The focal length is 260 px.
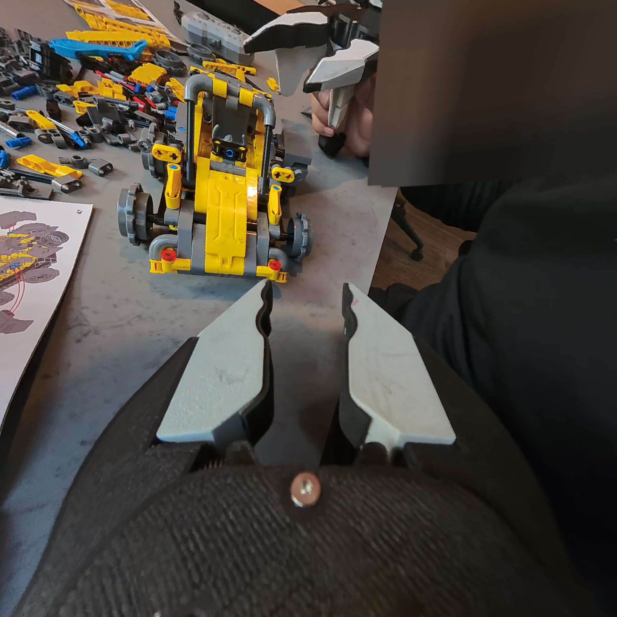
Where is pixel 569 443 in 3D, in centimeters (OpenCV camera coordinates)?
(15.5, 8.0, 15.4)

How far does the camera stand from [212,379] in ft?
0.25

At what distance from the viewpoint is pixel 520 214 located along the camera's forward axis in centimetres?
17.5

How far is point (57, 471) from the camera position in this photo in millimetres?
111

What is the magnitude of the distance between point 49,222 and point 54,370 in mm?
107

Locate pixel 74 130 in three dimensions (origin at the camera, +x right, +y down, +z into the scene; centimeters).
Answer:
(-20.0, -15.2, 22.1)

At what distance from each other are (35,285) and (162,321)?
0.07 meters

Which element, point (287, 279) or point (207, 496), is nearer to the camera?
point (207, 496)

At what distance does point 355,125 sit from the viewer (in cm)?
32.0

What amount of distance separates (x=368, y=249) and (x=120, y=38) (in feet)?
1.31

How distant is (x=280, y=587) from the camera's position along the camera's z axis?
39 mm

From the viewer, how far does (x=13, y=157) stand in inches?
7.57

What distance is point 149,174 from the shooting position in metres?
0.23

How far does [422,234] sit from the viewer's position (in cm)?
166.8

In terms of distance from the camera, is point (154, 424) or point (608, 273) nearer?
point (154, 424)

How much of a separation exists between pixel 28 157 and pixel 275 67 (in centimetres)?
48.0

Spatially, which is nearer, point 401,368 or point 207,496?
point 207,496
